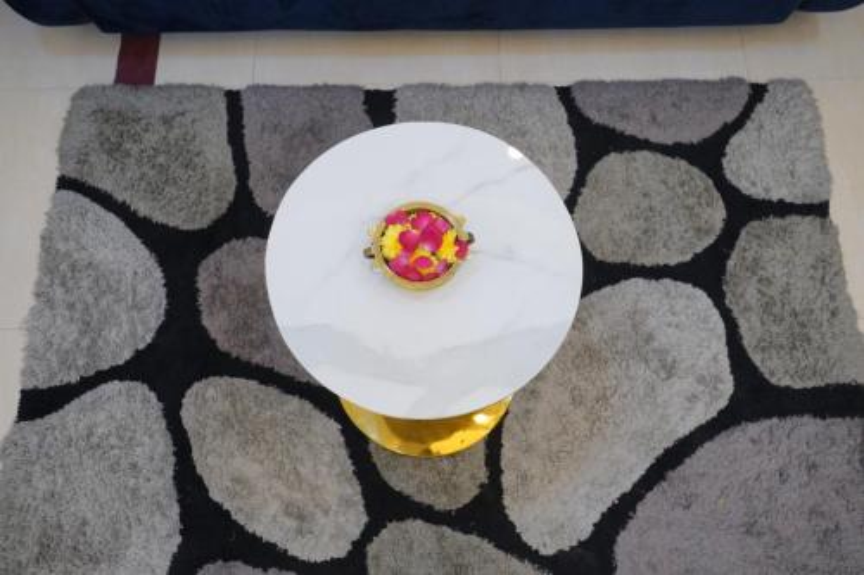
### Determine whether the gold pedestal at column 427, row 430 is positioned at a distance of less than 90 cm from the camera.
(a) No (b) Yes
a

